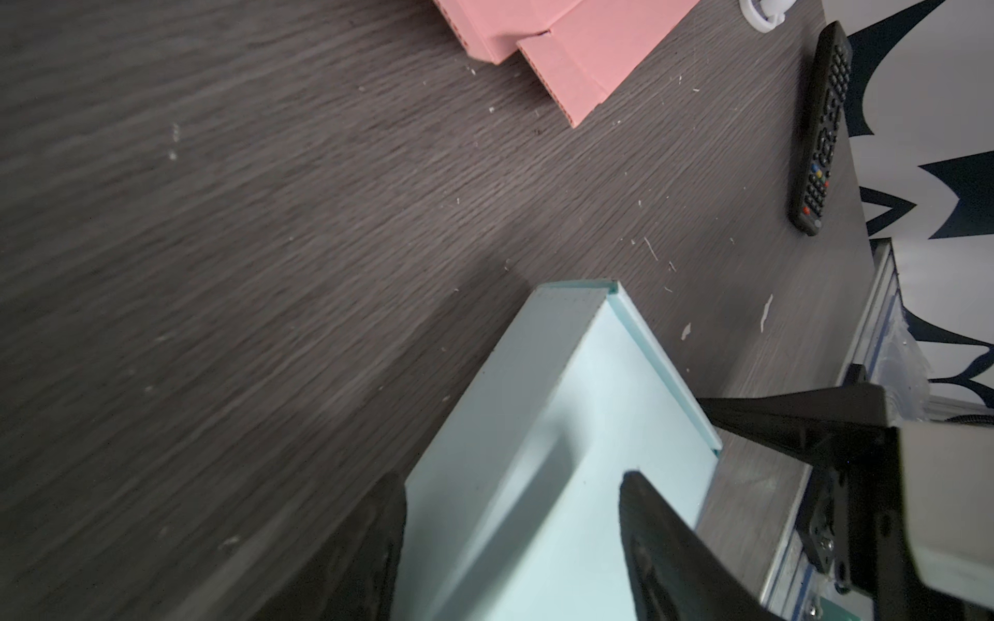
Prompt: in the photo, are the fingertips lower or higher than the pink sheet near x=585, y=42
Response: Lower

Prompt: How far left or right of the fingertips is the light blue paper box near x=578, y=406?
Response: Right 0.022 meters

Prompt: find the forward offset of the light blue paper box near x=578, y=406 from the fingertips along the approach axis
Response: About 0.020 meters

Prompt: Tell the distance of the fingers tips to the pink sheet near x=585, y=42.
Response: About 0.180 meters

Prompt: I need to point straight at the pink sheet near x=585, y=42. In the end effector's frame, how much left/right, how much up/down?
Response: Right 0.038 meters / up 0.114 meters

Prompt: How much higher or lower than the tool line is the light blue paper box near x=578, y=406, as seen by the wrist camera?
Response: Up 0.011 meters

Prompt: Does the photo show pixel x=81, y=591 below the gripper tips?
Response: Yes

